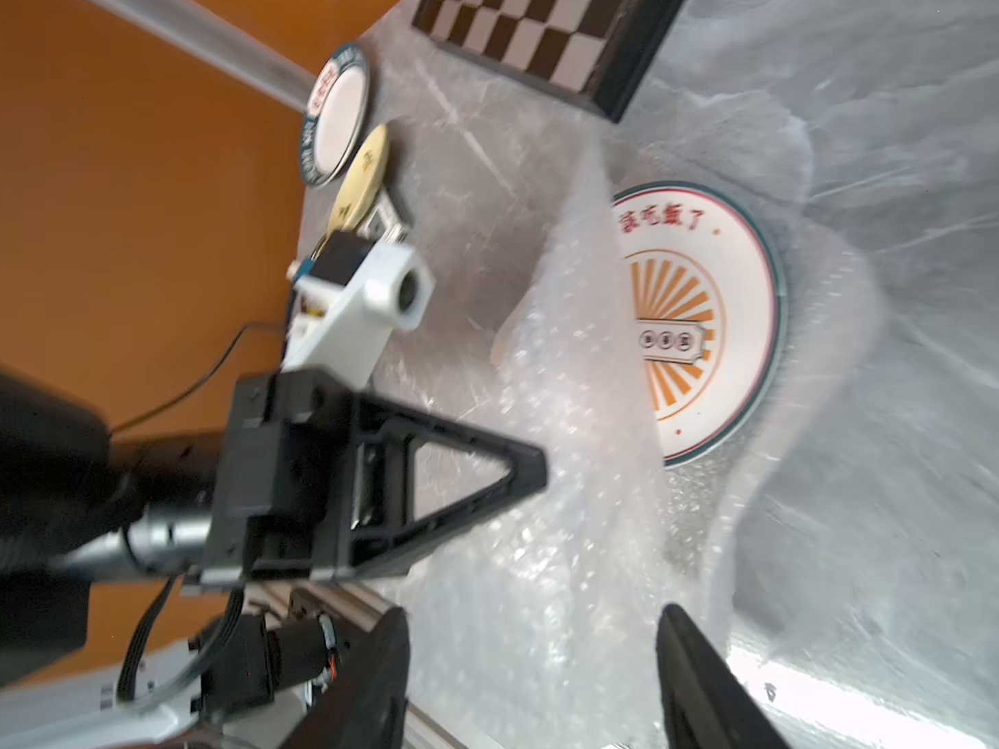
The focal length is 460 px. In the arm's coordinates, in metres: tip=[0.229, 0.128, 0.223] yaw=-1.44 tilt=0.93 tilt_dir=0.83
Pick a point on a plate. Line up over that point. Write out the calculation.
Plate: pixel (699, 258)
Spot straight below the gripper: (792, 531)
Error right in the picture ≈ -0.040 m
Error up in the picture ≈ 0.161 m
Picture right, in the arm's axes = (cos(yaw), sin(yaw)) = (cos(-1.44), sin(-1.44)) = (0.130, -0.991)
Picture up, in the arm's axes = (-sin(yaw), cos(yaw)) = (0.991, 0.130)
Move = error right × picture right + error up × picture up = -0.040 × (0.130, -0.991) + 0.161 × (0.991, 0.130) = (0.154, 0.061) m
Goal = tip + move = (0.229, 0.128) + (0.154, 0.061) = (0.383, 0.189) m
Length of the move = √(0.154² + 0.061²) = 0.166 m
Lined up to begin with (within 0.02 m)? 0.166 ≥ 0.02, so no
